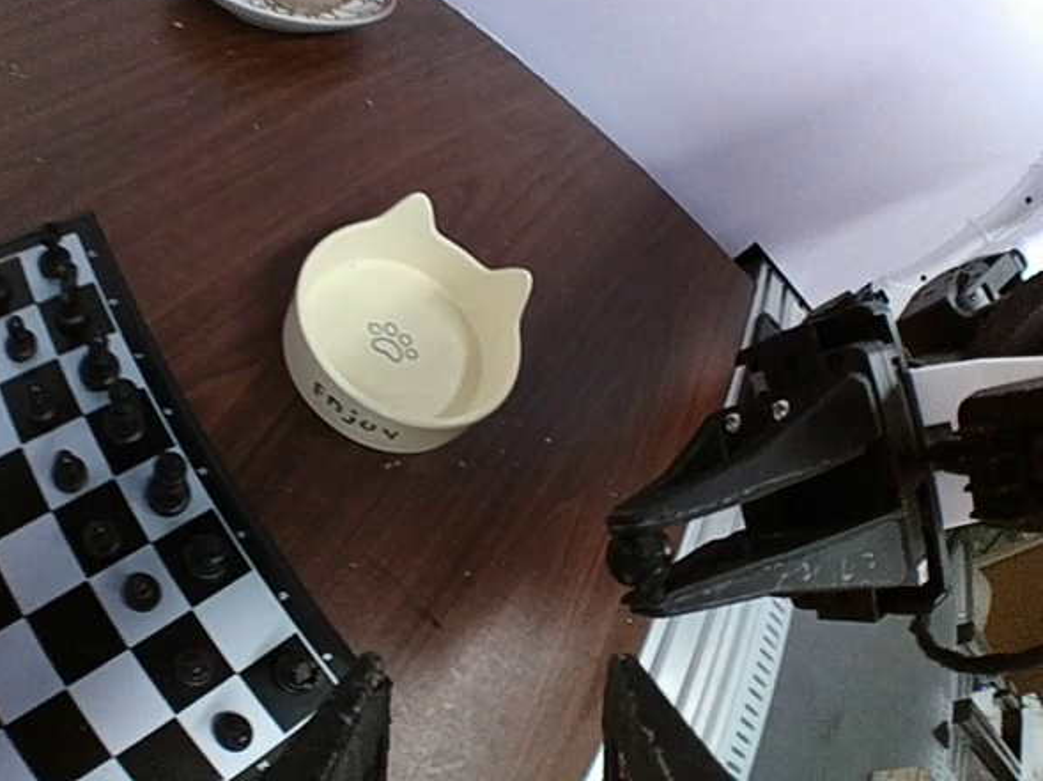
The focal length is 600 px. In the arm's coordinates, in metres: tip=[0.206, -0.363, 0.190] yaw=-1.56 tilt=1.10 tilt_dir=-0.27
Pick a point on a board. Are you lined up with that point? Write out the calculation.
Board: at (112, 626)
Going straight down, the gripper lands at: (298, 699)
Error right in the image ≈ -0.082 m
Error up in the image ≈ 0.013 m
Image right, in the arm's axes = (cos(yaw), sin(yaw)) = (cos(-1.56), sin(-1.56)) = (0.011, -1.000)
Image up, in the arm's axes = (-sin(yaw), cos(yaw)) = (1.000, 0.011)
Move = error right * image right + error up * image up = -0.082 * (0.011, -1.000) + 0.013 * (1.000, 0.011) = (0.012, 0.082) m
Target = tip + move = (0.206, -0.363) + (0.012, 0.082) = (0.218, -0.281) m
Length of the move = sqrt(0.012^2 + 0.082^2) = 0.083 m
Lined up (within 0.02 m)? 0.083 >= 0.02, so no
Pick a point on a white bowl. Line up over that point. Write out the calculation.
White bowl: at (399, 328)
Going straight down, the gripper lands at: (298, 699)
Error right in the image ≈ 0.024 m
Error up in the image ≈ 0.200 m
Image right, in the arm's axes = (cos(yaw), sin(yaw)) = (cos(-1.56), sin(-1.56)) = (0.011, -1.000)
Image up, in the arm's axes = (-sin(yaw), cos(yaw)) = (1.000, 0.011)
Move = error right * image right + error up * image up = 0.024 * (0.011, -1.000) + 0.200 * (1.000, 0.011) = (0.200, -0.022) m
Target = tip + move = (0.206, -0.363) + (0.200, -0.022) = (0.406, -0.385) m
Length of the move = sqrt(0.200^2 + (-0.022)^2) = 0.201 m
Lined up to begin with (within 0.02 m)? 0.201 >= 0.02, so no
